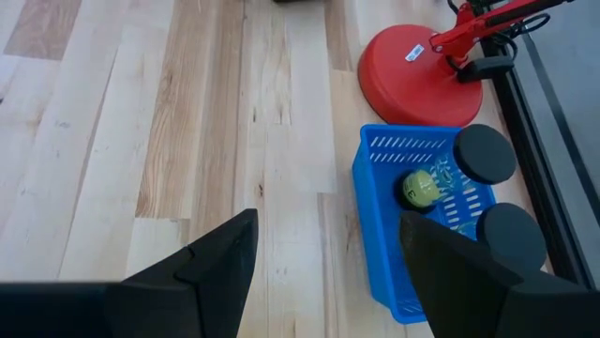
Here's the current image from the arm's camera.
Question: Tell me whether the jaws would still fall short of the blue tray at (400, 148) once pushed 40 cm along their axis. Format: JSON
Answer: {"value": false}

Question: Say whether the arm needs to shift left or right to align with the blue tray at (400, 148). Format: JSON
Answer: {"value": "right"}

